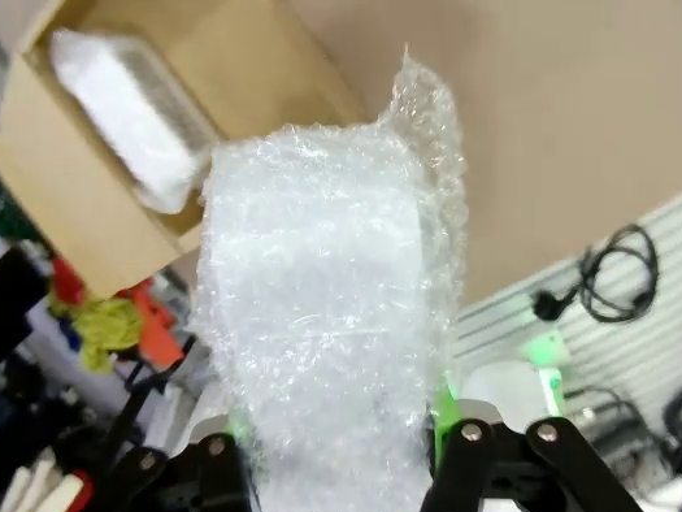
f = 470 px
Q1. Tell me if the spot at pixel (130, 111) is nearer to the camera than 25 cm. True or false?
A1. false

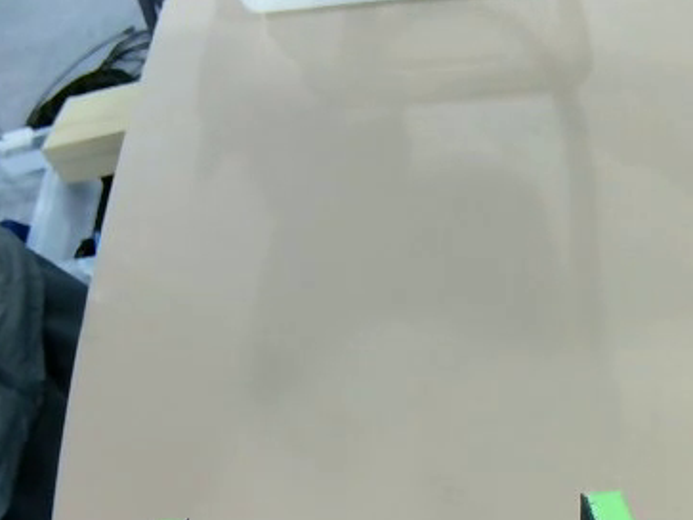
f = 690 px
Q2. Tell me if the spot at pixel (497, 310) is nearer to the camera than 31 cm. True or false?
A2. false

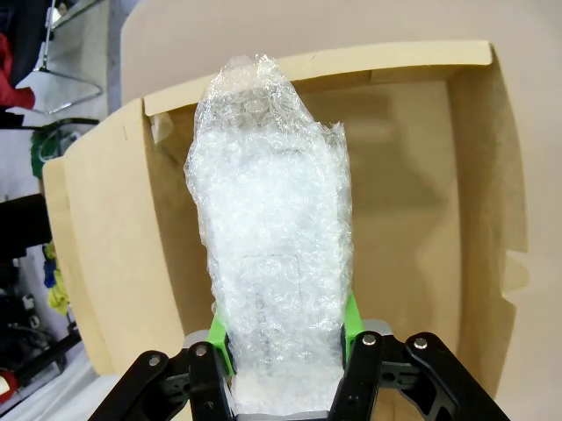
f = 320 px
Q3. Tell me if the spot at pixel (286, 378) is nearer to the camera than 8 cm. True or false?
A3. false

